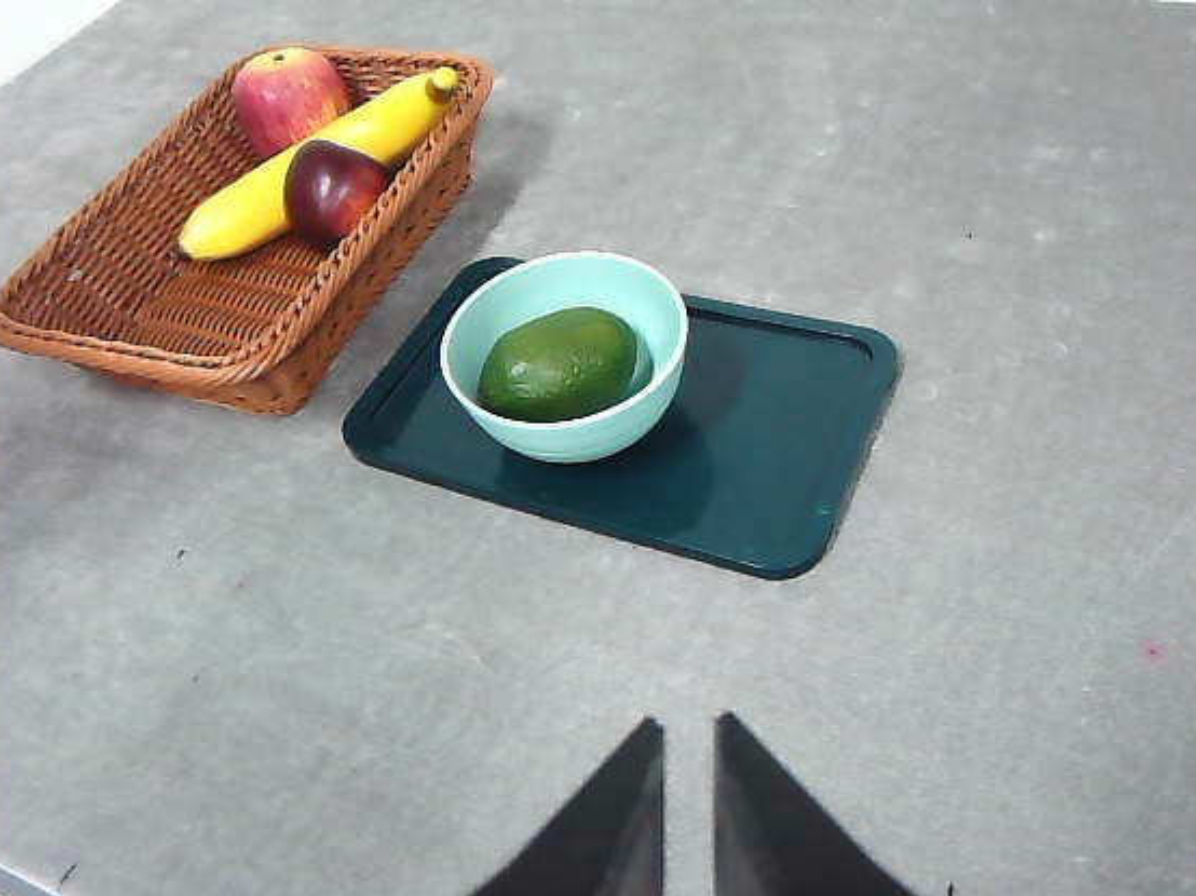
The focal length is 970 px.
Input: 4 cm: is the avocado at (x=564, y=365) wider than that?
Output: yes
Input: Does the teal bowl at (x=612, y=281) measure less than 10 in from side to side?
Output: yes
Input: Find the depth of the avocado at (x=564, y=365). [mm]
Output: 463 mm
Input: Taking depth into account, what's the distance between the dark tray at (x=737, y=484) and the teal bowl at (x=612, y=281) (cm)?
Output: 12.2 cm
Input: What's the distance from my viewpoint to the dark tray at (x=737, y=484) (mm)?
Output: 478 mm
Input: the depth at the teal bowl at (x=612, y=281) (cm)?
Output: 49.3 cm
